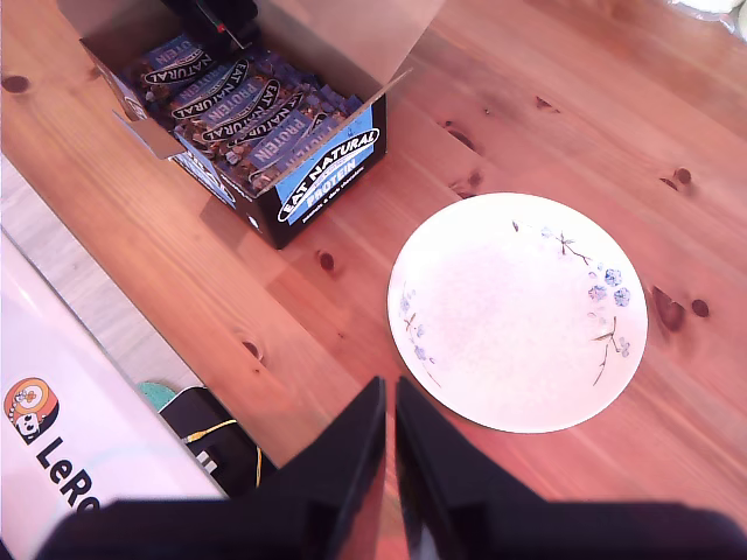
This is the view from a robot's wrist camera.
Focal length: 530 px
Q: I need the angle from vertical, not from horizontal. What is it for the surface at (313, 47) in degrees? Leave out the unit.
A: 0
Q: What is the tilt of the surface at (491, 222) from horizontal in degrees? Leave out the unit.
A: 31
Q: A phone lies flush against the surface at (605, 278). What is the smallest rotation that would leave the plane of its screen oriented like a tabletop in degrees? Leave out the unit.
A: 37
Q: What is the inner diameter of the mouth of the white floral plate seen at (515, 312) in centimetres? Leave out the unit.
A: 17.9
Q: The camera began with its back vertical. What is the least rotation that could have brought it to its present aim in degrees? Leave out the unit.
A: 66
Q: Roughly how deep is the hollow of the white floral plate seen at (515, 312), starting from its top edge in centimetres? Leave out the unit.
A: 2.4
